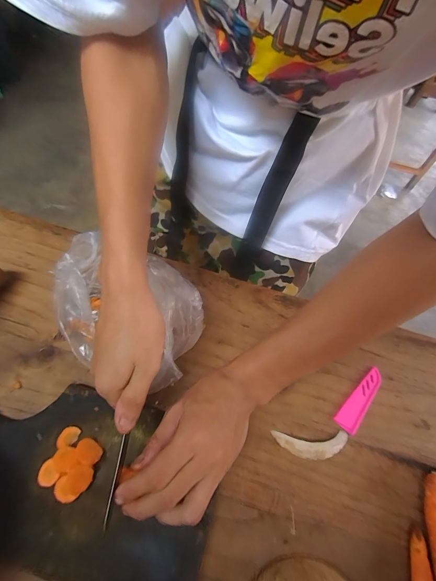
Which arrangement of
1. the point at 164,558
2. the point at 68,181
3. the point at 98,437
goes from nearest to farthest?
the point at 164,558
the point at 98,437
the point at 68,181

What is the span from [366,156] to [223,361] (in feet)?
1.050

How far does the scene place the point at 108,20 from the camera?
0.230 meters

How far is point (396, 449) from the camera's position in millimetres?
322

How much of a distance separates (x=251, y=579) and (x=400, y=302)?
265 mm

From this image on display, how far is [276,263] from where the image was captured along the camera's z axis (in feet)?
1.551

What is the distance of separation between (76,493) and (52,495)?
2.3 centimetres

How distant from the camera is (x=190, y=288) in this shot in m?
0.358

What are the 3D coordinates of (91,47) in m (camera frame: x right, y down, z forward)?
(-0.107, -0.206, 0.247)

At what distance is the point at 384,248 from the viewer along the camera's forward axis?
25.0cm

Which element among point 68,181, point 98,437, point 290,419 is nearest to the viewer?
point 98,437

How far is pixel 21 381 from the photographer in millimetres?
312

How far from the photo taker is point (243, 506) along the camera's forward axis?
279mm

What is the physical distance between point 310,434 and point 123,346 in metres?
0.223

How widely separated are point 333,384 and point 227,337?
141 millimetres

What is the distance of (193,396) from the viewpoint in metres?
0.273

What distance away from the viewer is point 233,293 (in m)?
0.400

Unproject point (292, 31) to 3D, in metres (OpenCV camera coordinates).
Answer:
(0.046, -0.159, 0.179)

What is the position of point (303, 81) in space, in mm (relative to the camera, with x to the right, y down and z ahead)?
(66, -160, 223)

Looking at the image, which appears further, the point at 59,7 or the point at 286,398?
the point at 286,398

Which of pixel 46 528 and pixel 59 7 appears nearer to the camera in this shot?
pixel 59 7

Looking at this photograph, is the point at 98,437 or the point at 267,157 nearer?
the point at 98,437

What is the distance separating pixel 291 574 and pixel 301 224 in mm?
382
